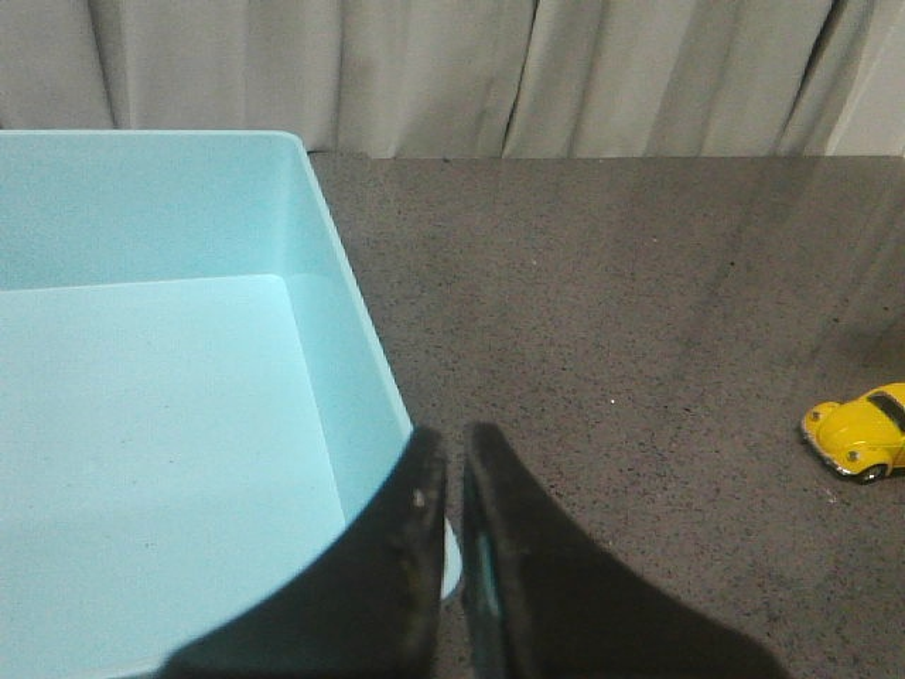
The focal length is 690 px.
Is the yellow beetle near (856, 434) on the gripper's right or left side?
right

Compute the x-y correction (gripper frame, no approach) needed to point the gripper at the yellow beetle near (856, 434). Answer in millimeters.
235 to the right, 136 down

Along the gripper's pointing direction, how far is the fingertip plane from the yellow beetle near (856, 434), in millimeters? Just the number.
253

